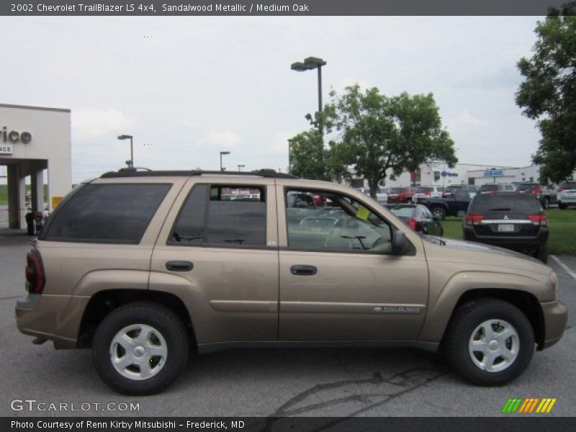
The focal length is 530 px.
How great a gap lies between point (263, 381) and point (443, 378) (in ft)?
5.24

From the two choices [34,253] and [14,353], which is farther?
[14,353]

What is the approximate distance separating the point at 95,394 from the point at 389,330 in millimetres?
2456

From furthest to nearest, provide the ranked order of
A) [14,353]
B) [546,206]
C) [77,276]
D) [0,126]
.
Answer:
[546,206] → [0,126] → [14,353] → [77,276]

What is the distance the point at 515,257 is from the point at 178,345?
3.01 metres

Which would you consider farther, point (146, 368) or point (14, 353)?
point (14, 353)

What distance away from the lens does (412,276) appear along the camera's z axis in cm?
434

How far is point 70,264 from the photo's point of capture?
4.18 m

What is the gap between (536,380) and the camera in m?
4.59

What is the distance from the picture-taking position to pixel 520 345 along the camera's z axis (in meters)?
4.44

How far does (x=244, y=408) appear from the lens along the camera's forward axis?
3992 millimetres

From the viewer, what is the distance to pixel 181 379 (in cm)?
457

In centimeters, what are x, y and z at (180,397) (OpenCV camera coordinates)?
(-86, 145, 419)

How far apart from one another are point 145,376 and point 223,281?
0.98 metres

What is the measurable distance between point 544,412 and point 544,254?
25.7 feet

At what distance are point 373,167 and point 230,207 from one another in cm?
1278

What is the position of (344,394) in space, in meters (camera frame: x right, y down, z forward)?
(0.46, 1.45, 4.27)

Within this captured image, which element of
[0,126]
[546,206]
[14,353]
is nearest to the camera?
[14,353]

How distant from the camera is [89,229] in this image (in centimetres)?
434

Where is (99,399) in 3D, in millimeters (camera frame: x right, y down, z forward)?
(-1488, 1454, 4156)

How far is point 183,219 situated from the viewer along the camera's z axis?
4.39m

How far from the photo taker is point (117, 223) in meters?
4.36

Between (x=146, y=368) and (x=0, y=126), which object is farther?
(x=0, y=126)
